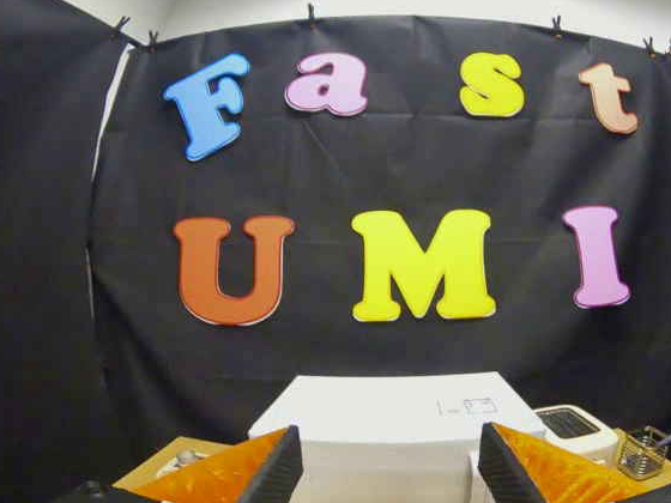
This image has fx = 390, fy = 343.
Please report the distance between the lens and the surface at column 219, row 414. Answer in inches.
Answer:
About 34.2 in from the camera.
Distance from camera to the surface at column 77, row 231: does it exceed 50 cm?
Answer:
yes
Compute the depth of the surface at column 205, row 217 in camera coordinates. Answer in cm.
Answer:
Maybe 93.1 cm.
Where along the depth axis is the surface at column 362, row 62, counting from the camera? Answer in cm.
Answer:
It's 95.8 cm away.
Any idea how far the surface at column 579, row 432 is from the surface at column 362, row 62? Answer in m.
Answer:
About 1.114 m apart.
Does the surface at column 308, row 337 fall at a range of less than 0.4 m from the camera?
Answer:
no
